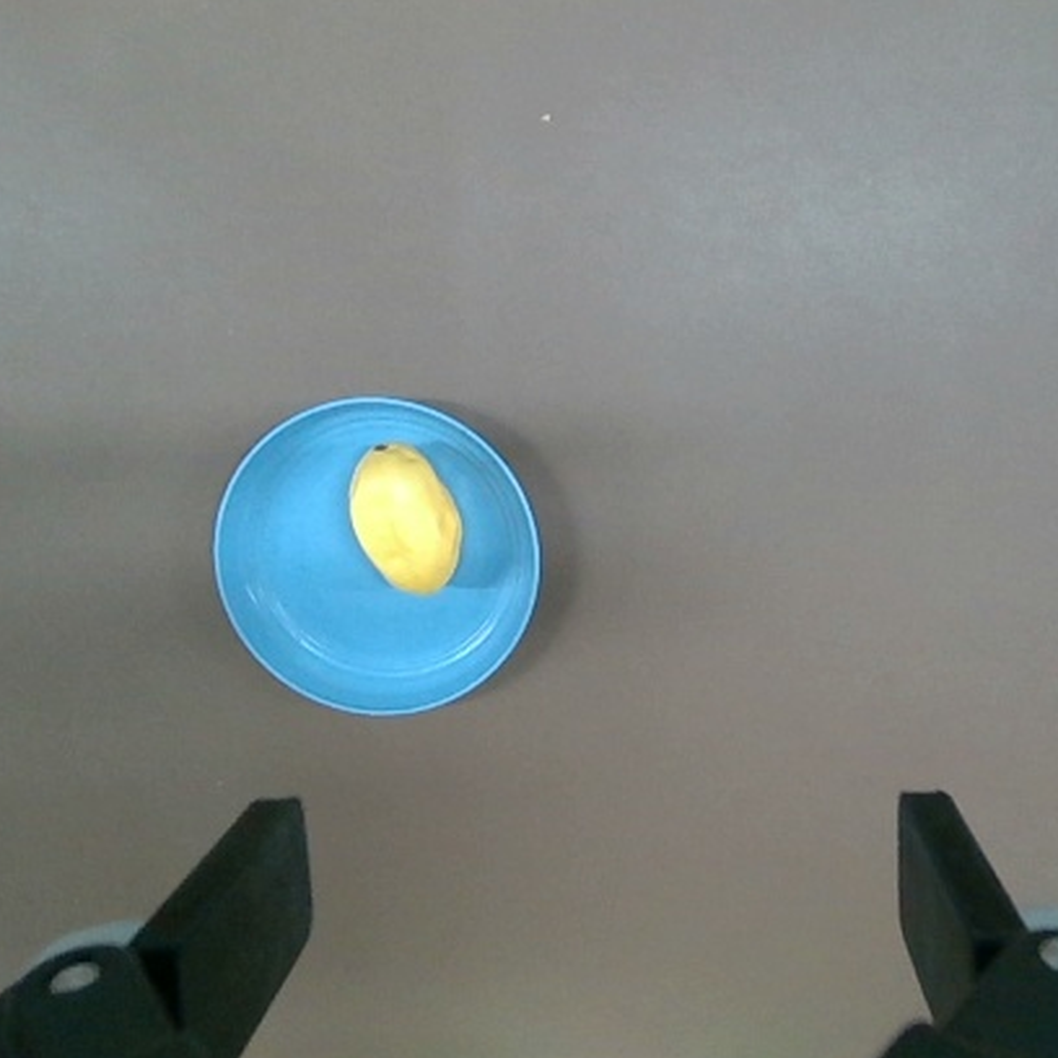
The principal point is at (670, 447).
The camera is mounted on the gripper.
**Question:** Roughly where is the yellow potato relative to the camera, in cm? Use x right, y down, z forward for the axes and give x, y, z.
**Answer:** [-14.5, 4.1, 55.6]

